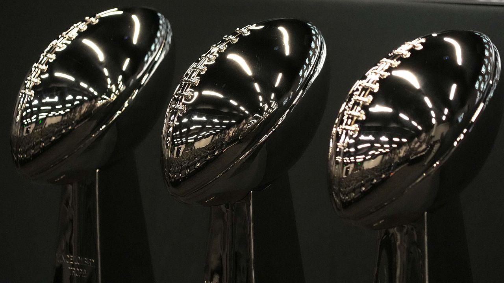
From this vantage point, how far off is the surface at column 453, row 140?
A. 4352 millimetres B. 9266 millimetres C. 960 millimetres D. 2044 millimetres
C

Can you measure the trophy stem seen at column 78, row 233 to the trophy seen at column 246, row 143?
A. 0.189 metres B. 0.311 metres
B

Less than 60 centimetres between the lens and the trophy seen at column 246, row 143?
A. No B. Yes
A

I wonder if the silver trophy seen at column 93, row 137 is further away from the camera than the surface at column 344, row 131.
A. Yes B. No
A

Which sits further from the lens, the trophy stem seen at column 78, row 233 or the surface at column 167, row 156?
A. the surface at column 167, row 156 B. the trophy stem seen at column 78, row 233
B

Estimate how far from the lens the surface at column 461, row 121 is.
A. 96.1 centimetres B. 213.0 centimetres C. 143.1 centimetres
A

